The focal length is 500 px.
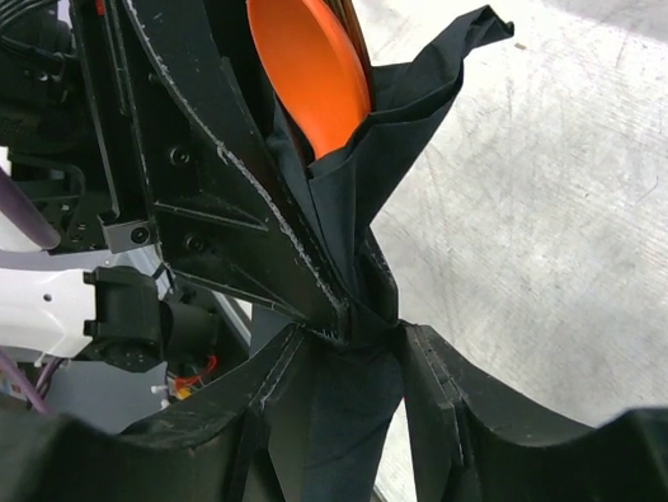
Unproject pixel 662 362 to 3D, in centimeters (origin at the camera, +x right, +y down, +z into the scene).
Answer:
(19.3, 6.6, 28.1)

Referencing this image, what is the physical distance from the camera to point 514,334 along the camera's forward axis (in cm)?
34.2

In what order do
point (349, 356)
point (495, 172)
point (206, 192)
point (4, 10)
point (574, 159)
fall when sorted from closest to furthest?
point (349, 356), point (206, 192), point (4, 10), point (574, 159), point (495, 172)

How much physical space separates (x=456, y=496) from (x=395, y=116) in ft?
0.222

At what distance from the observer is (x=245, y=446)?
0.235 feet

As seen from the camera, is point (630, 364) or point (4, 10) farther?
point (630, 364)

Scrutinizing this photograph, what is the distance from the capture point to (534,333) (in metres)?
0.333

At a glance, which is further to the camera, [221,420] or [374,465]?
[374,465]

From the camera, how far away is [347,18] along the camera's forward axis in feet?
0.317

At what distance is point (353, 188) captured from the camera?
0.106 meters

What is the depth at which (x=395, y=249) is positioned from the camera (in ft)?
1.392

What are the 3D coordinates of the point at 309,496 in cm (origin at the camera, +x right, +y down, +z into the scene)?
(-0.9, 8.6, 17.4)

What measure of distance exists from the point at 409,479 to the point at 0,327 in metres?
0.333

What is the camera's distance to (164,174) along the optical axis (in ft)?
0.528

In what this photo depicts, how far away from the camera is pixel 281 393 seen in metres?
0.098

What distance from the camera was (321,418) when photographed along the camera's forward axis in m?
0.155

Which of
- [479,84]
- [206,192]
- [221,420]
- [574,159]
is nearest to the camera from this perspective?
[221,420]

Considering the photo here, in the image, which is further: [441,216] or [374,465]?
[441,216]

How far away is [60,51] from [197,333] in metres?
0.356

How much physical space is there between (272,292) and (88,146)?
156 millimetres

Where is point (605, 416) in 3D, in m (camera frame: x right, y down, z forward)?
(0.166, 0.101, 0.294)

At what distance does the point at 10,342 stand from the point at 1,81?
0.913 ft

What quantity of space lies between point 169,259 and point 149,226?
1.4 cm
